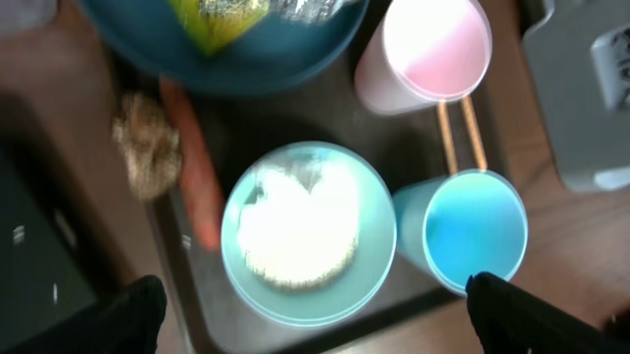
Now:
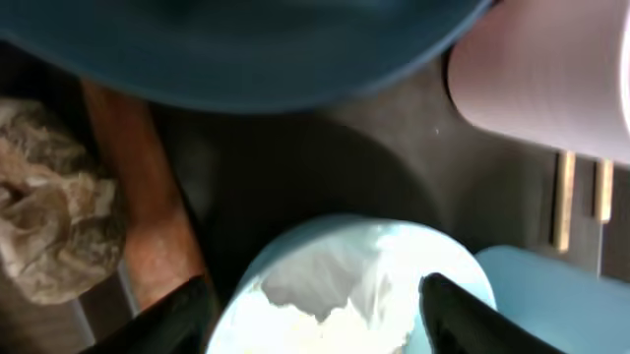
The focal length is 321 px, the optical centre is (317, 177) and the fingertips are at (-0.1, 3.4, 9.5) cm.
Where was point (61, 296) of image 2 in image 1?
[154, 188]
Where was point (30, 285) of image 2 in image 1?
[140, 183]
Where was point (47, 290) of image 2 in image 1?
[148, 185]
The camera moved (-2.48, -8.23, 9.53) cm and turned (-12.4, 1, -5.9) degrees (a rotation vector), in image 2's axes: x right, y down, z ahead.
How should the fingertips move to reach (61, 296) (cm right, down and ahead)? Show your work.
In image 1: (154, 188)
Lens distortion: small
Without the rotation = (154, 188) rotated by (12.4, -1, 5.9) degrees = (147, 100)
Disparity in y = 100 - 296 = -196 px
Pixels from centre = 100 - 177 = -77 px
Depth = (focal length * move down - pixels from centre * move ahead) / disparity = (321 * (-8.23) - (-77) * 9.53) / (-196) = (-2641.83 - (-733.81)) / (-196) = -1908.02 / (-196) = 9.7 cm
Right of the camera: about -7.9 cm
Down from the camera: about 3.7 cm
From the fingertips = (right, down, depth) - fingertips = (-7.9, 3.7, 9.7) - (-0.1, 3.4, 9.5) = (-7.8, 0.3, 0.2) cm
If I closed now, would that point be between the fingertips? no
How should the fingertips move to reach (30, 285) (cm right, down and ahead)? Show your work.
In image 1: (140, 183)
Lens distortion: small
Without the rotation = (140, 183) rotated by (12.4, -1, 5.9) degrees = (132, 93)
Disparity in y = 93 - 285 = -192 px
Pixels from centre = 93 - 177 = -84 px
Depth = (focal length * move down - pixels from centre * move ahead) / disparity = (321 * (-8.23) - (-84) * 9.53) / (-192) = (-2641.83 - (-800.52)) / (-192) = -1841.31 / (-192) = 9.6 cm
Right of the camera: about -8.7 cm
Down from the camera: about 3.3 cm
From the fingertips = (right, down, depth) - fingertips = (-8.7, 3.3, 9.6) - (-0.1, 3.4, 9.5) = (-8.6, -0.1, 0.1) cm
If I closed now, would that point be between the fingertips? no
